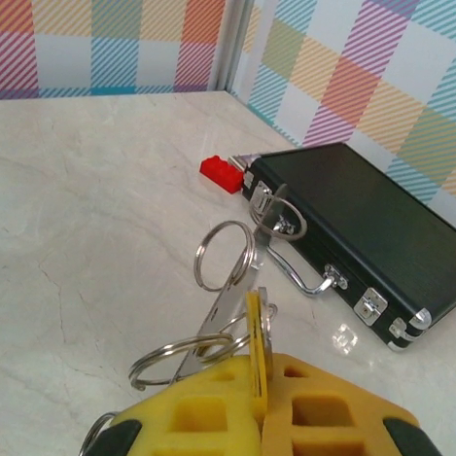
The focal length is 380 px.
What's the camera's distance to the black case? ~42.2 centimeters
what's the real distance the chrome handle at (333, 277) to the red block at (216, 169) ~23.0 centimeters
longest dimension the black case ~28.9 centimeters
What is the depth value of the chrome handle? ~42.9 centimeters
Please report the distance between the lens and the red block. ~54.4 centimeters
